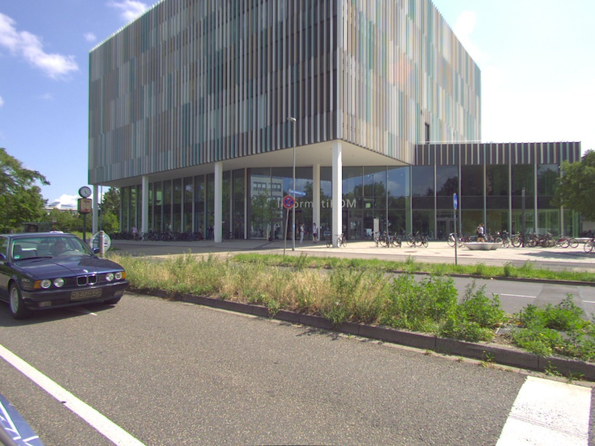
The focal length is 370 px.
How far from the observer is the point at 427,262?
1678 centimetres

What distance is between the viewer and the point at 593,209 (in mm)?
19349

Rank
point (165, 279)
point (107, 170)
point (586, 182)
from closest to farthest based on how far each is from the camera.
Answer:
point (165, 279) → point (586, 182) → point (107, 170)

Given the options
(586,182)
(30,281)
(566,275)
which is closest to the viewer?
(30,281)

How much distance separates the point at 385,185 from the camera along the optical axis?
39523mm

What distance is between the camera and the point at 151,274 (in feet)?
28.1

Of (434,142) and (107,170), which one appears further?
(107,170)

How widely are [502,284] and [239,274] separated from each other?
7.42 meters

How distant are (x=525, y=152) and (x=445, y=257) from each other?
26329mm

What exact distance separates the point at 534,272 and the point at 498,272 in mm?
1002

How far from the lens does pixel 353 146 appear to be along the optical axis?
30.3m

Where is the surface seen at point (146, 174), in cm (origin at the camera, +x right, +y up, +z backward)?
(-1849, 583, -4528)

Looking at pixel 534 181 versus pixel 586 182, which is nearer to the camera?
pixel 586 182

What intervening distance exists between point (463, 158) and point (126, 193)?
1872 inches

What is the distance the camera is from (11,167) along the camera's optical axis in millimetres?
55788

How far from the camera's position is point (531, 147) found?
38506 millimetres

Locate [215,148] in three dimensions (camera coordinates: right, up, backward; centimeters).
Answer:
(-823, 730, -3699)

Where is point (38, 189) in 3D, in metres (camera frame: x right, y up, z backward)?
(-41.81, 5.23, -59.67)

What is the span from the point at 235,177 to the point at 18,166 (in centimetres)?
3883

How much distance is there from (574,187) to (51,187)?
65937 mm

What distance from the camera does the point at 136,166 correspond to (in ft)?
154

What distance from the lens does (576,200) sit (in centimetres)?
1919

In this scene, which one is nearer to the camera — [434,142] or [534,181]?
[534,181]
